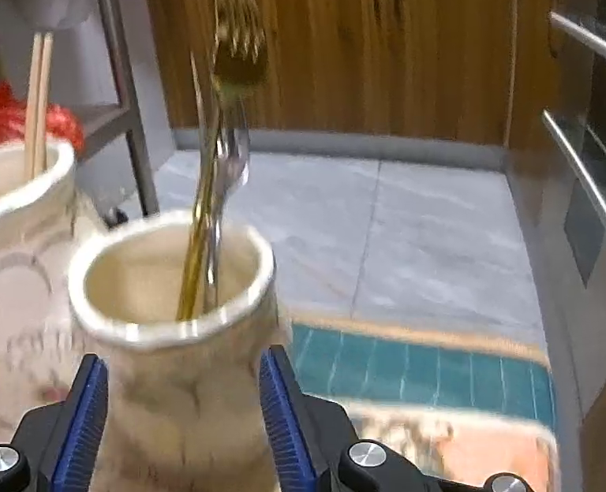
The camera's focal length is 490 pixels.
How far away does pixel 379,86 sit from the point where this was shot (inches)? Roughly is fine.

It's 59 inches away.

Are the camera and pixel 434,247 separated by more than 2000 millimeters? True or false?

false

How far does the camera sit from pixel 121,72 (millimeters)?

It's roughly 794 millimeters from the lens.

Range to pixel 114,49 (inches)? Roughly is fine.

30 inches.

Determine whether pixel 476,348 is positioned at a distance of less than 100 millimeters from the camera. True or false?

false

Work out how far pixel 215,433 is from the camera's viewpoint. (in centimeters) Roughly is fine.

18 centimeters, roughly.

